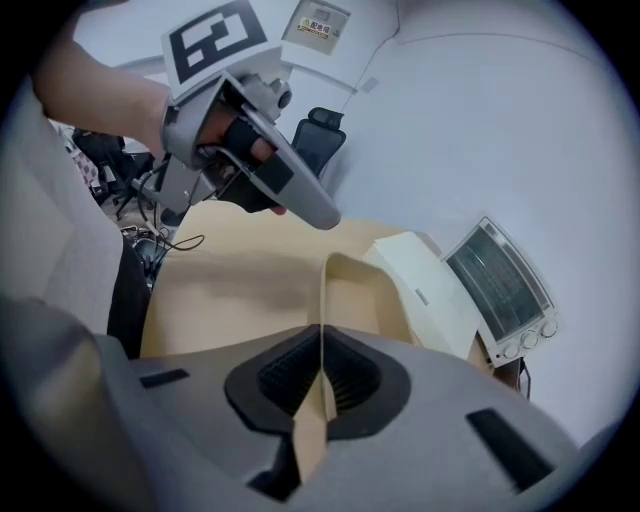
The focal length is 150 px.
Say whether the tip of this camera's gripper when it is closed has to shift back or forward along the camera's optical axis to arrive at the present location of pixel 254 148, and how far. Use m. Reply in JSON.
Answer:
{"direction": "back", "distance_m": 0.024}

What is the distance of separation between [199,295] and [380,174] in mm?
1265

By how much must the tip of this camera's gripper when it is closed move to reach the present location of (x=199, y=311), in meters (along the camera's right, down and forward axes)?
(-0.165, 0.031, 0.063)

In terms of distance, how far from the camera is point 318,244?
0.355m

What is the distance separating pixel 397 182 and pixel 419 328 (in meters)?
0.966

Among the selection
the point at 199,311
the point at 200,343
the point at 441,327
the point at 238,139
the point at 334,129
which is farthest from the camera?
the point at 334,129

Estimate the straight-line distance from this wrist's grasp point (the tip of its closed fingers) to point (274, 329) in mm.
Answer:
122

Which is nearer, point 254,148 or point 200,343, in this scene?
point 254,148

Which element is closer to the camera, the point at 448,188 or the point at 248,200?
the point at 248,200

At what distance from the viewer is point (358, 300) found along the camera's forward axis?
6.99 inches

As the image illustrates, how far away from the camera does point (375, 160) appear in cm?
108.8

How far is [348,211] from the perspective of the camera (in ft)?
4.763

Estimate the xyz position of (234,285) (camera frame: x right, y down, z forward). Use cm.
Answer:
(-13.9, 5.3, 21.7)

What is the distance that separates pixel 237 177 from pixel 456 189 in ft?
2.988

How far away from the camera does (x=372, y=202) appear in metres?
1.146

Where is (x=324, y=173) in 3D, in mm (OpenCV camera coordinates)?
(32, -1033, 1843)

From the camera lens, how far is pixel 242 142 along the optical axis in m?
0.080

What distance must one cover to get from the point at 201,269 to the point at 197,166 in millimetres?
190

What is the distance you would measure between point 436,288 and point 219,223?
0.506 m

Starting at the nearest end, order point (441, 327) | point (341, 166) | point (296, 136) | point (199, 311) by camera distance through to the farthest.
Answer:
point (199, 311) < point (441, 327) < point (296, 136) < point (341, 166)

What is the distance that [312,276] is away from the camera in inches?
11.20

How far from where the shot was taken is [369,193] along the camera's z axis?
1.177 meters

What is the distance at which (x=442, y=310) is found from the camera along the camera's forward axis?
0.253 meters

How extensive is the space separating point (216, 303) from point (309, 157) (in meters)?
1.440

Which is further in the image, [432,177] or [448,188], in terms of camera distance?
[432,177]

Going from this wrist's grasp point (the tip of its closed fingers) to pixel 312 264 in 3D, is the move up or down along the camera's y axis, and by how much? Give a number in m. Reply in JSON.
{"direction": "up", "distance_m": 0.028}

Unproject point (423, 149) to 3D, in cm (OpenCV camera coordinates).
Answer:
(61.4, -62.3, 70.6)
